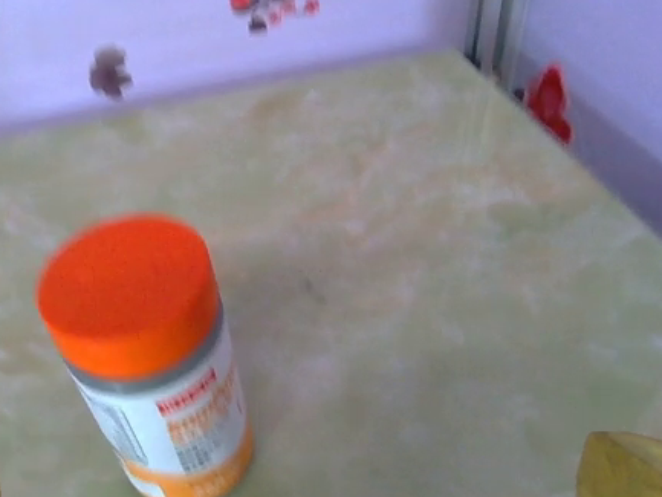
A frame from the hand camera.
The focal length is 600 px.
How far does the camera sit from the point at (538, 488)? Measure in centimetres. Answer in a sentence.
The point at (538, 488) is at a depth of 23.5 centimeters.
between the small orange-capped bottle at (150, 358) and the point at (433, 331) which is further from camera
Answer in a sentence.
Between the small orange-capped bottle at (150, 358) and the point at (433, 331), the more distant from the lens is the point at (433, 331).
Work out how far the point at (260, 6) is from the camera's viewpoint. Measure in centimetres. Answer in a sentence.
Along the camera's viewing axis, the point at (260, 6) is 45.2 centimeters out.
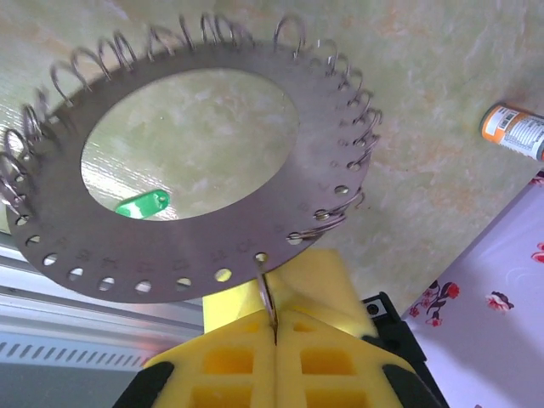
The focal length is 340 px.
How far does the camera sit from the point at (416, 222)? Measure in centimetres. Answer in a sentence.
The point at (416, 222) is at a depth of 53.6 centimeters.
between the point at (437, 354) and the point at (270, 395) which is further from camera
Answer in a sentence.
Between the point at (437, 354) and the point at (270, 395), the more distant from the lens is the point at (437, 354).
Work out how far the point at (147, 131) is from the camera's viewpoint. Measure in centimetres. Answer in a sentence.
Along the camera's viewing axis, the point at (147, 131) is 27.2 centimeters out.
